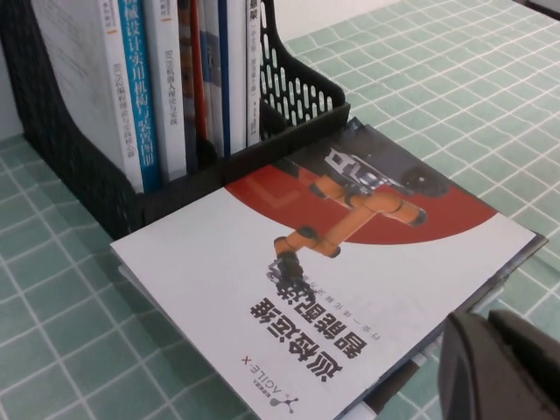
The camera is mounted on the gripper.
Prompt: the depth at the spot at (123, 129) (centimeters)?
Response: 39.0

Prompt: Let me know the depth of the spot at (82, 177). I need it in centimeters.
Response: 49.9

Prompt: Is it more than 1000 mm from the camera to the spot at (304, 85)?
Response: no

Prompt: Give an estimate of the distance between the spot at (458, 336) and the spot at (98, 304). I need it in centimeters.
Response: 39.9

